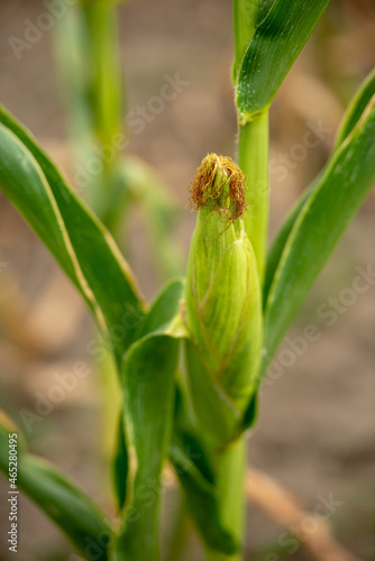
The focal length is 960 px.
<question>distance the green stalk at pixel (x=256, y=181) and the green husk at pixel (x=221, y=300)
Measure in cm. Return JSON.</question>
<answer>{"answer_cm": 8.4}</answer>
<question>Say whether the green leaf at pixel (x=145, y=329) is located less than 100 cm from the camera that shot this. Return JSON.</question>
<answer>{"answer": true}</answer>
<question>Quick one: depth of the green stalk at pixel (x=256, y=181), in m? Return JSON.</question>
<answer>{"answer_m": 0.631}</answer>
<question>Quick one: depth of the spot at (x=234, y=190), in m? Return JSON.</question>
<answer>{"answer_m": 0.574}</answer>
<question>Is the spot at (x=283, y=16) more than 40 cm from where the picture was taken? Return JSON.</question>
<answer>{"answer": true}</answer>
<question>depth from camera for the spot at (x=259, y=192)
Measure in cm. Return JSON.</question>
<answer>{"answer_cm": 63.1}</answer>
